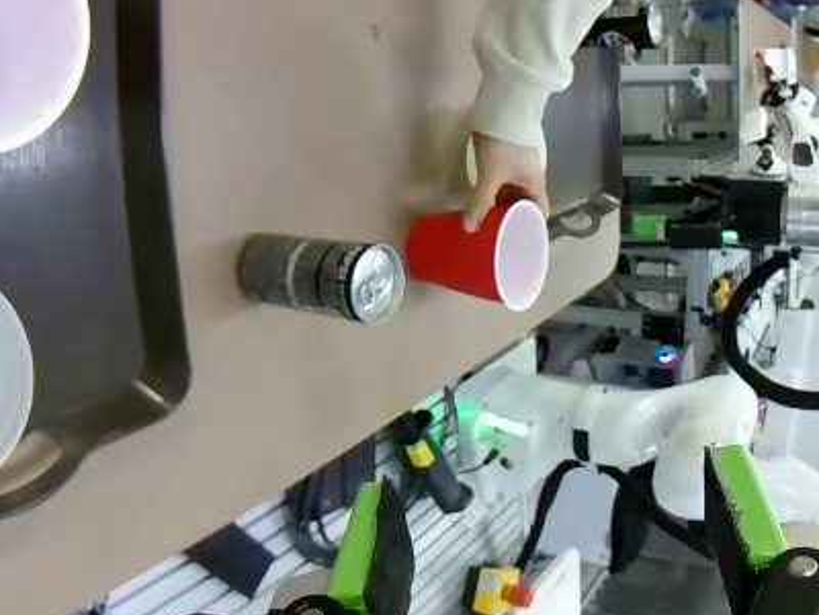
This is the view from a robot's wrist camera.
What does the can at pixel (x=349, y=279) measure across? 51 mm
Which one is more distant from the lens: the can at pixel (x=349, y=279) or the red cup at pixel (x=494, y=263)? the red cup
